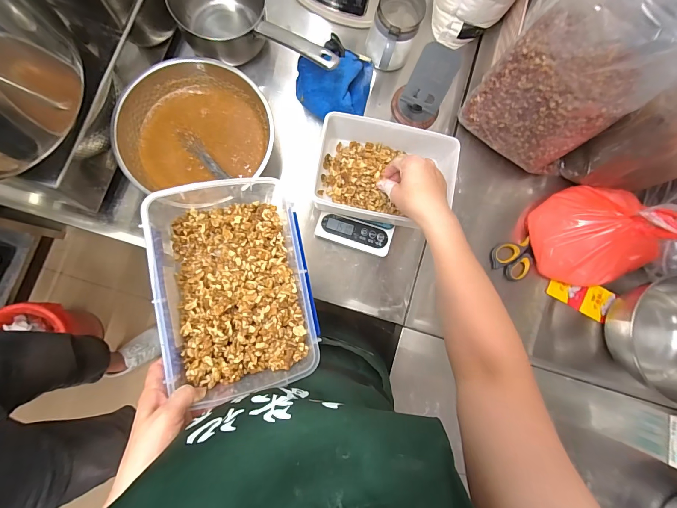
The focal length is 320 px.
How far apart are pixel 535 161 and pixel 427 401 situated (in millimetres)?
477

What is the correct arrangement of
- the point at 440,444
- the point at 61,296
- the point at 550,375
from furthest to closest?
the point at 61,296, the point at 550,375, the point at 440,444

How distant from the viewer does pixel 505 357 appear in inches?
12.88

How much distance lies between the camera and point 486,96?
545 mm

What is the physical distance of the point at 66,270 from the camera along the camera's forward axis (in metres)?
1.30

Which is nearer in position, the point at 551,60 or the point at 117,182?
the point at 551,60

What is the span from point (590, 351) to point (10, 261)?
180.3cm

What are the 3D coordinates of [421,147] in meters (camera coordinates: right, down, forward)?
(0.136, -0.175, 0.521)

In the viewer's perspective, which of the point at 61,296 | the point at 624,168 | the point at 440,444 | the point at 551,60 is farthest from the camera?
the point at 61,296

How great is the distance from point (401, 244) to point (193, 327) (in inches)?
14.58

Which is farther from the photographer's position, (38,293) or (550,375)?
(38,293)

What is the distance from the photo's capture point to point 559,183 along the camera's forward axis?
0.65 meters

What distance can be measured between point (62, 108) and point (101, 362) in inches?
36.23

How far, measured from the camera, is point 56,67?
0.39 metres

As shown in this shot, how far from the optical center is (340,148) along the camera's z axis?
55.3 centimetres

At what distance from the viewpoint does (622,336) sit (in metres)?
0.54

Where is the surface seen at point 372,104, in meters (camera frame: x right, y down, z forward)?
(0.075, -0.329, 0.698)

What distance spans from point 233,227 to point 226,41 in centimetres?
36.1

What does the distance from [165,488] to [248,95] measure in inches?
21.22

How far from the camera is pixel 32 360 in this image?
26.87 inches

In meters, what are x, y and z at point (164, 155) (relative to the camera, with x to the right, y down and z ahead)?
(-0.286, -0.163, 0.523)

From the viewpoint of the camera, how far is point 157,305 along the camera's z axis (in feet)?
1.15

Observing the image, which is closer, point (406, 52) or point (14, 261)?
point (406, 52)
